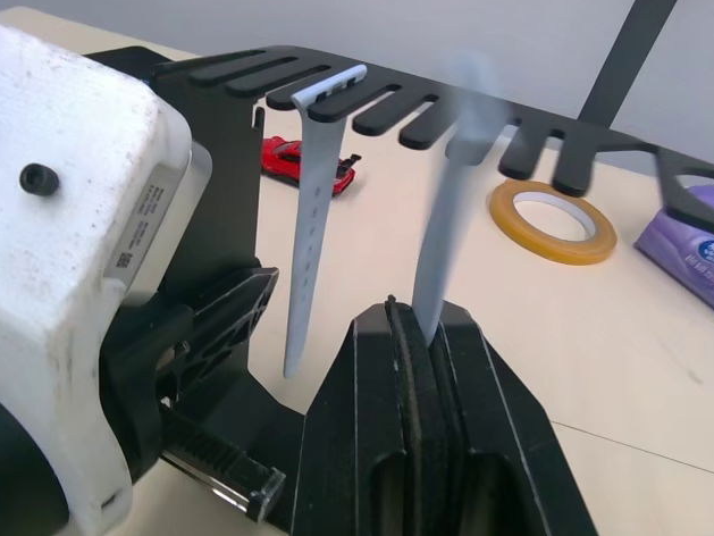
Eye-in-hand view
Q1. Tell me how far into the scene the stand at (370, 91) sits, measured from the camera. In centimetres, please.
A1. 8.7 centimetres

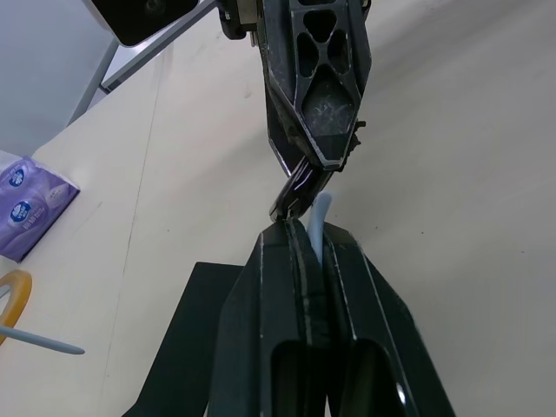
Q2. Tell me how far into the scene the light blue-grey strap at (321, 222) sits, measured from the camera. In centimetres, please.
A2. 7.9 centimetres

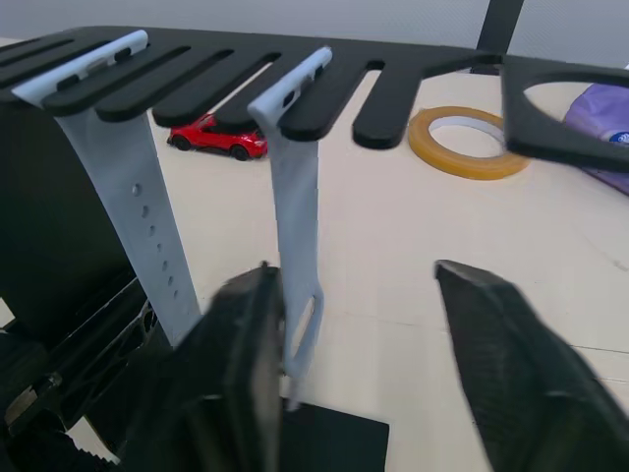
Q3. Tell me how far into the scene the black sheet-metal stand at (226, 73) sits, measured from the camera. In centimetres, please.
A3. 7.3 centimetres

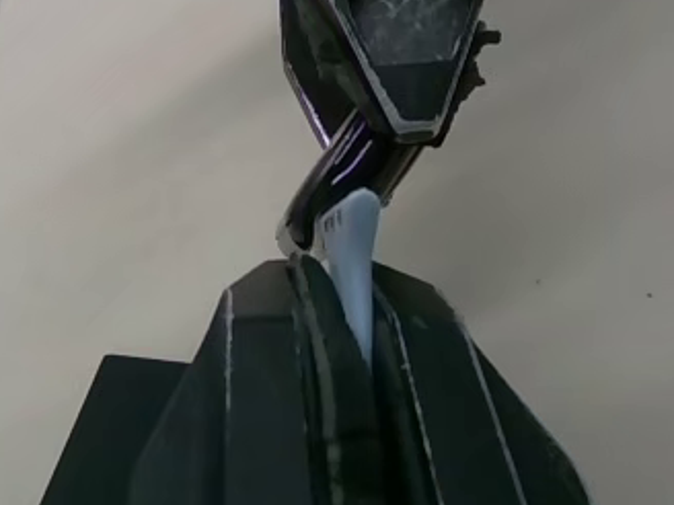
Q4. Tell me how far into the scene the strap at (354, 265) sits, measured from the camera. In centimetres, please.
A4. 8.1 centimetres

